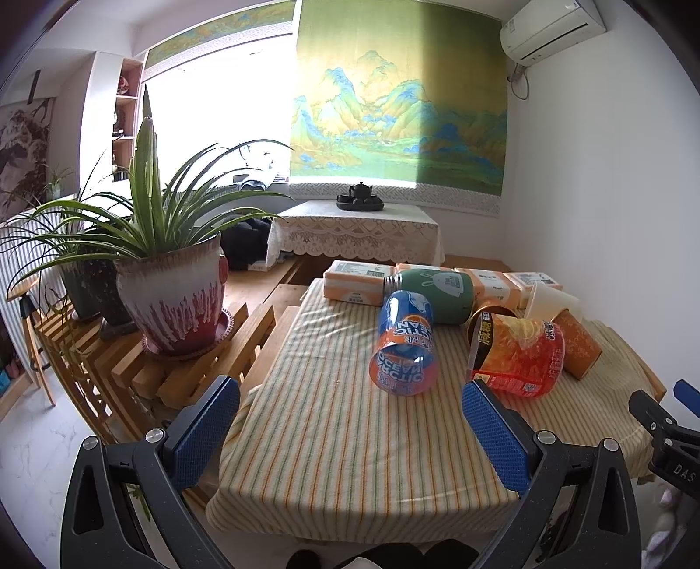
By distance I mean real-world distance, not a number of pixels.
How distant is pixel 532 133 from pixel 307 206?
4.896 ft

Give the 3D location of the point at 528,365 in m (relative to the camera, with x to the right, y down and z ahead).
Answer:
(0.167, 0.064, 0.209)

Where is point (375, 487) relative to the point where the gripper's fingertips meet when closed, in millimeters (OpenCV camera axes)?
(18, 107, 34)

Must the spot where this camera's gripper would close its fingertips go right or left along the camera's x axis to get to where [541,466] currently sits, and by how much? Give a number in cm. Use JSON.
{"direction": "right", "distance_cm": 5.2}

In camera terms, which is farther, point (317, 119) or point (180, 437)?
point (317, 119)

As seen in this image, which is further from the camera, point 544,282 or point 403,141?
point 403,141

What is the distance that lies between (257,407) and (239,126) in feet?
6.604

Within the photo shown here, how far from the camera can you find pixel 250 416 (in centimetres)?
21.7

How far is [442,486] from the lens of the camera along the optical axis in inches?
6.42

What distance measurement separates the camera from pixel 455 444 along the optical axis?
0.653ft

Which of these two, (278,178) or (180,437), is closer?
(180,437)

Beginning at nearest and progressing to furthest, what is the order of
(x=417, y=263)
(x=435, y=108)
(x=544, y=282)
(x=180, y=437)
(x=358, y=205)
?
(x=180, y=437)
(x=544, y=282)
(x=417, y=263)
(x=358, y=205)
(x=435, y=108)

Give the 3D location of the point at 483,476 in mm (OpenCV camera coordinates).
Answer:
(108, 147, 165)

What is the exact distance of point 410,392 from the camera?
0.251m

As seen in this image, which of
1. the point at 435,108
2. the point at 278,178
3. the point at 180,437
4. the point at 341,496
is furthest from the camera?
the point at 278,178

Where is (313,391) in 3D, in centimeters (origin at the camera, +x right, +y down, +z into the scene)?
(-3.8, 9.4, 25.5)

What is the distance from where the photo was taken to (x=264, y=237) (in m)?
1.312

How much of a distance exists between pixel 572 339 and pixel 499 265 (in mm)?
1637

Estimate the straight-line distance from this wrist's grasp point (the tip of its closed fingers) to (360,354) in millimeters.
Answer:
186

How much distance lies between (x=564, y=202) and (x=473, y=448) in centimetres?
141.8

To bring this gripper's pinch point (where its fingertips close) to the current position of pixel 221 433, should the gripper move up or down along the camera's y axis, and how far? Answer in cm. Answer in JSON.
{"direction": "down", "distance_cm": 1.7}

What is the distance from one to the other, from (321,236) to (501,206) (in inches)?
52.27

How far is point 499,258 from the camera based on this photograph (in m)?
1.769

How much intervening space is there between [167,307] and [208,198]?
14.1 centimetres

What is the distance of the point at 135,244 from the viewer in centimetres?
23.2

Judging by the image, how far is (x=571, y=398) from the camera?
22.9 cm

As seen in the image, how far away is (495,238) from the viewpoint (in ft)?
5.607
